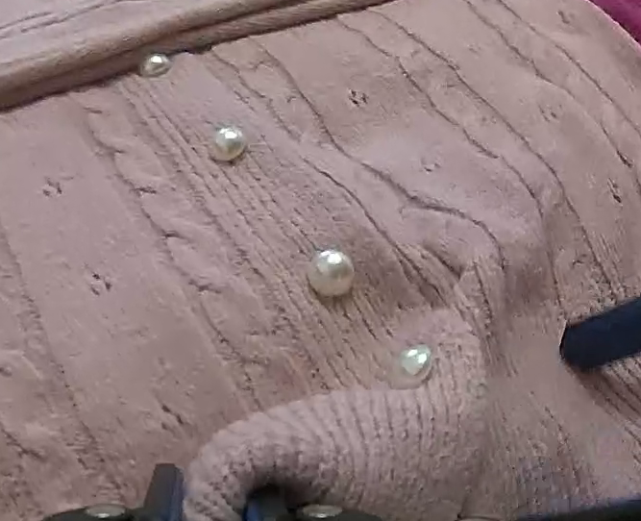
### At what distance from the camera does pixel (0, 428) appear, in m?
0.164

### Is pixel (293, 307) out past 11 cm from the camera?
yes

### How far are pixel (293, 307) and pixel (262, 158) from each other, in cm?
6.4

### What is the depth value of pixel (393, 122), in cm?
27.5

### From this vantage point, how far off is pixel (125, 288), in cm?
19.8

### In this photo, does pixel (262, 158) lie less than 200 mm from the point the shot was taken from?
no

